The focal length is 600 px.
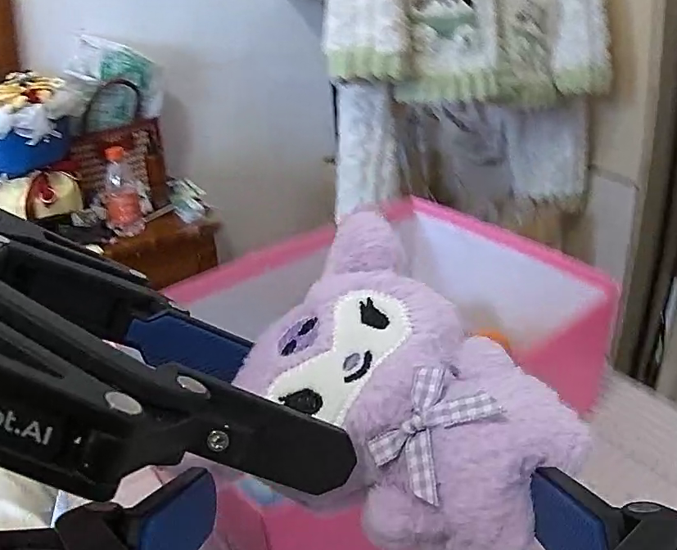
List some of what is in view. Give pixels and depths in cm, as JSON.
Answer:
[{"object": "purple plush", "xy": [456, 427], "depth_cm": 14.8}]

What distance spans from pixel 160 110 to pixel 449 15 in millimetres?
710

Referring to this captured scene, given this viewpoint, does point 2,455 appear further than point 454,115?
No

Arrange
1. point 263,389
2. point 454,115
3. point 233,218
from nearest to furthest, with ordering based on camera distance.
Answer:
point 263,389 → point 454,115 → point 233,218

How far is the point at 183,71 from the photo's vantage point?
1.422 m

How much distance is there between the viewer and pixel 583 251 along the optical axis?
4.504 ft

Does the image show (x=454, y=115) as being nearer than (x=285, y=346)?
No

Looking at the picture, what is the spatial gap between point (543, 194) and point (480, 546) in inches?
49.27

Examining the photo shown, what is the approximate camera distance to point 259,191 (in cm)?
164.7

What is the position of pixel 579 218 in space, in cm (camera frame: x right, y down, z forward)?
(55.9, -14.2, 135.0)

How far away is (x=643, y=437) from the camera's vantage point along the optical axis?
0.398 meters

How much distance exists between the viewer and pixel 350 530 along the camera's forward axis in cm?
27.1

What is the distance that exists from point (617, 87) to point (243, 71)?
903mm

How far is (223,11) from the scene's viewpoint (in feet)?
4.630

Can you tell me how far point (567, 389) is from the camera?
1.246ft

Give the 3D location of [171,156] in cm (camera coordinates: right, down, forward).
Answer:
(-42.0, -30.3, 148.7)

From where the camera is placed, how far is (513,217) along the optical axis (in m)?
1.243

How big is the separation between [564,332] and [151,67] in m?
1.189
